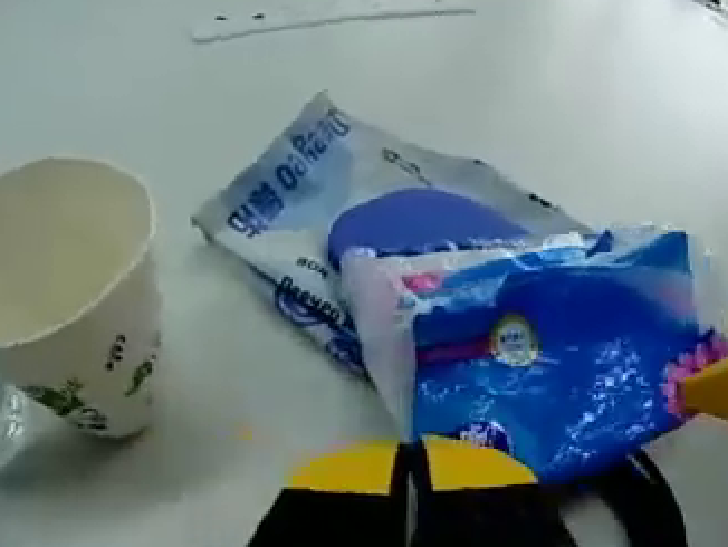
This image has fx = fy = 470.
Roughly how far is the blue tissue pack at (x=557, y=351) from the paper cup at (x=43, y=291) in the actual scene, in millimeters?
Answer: 176 mm
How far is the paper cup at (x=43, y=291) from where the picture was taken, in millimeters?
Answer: 139 mm
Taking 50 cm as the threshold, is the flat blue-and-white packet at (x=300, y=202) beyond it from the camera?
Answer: Nope
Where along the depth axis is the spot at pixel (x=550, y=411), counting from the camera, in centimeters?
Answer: 12.9 cm
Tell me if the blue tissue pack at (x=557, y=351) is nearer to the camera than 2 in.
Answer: Nope
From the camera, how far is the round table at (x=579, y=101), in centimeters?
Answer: 34.0 cm
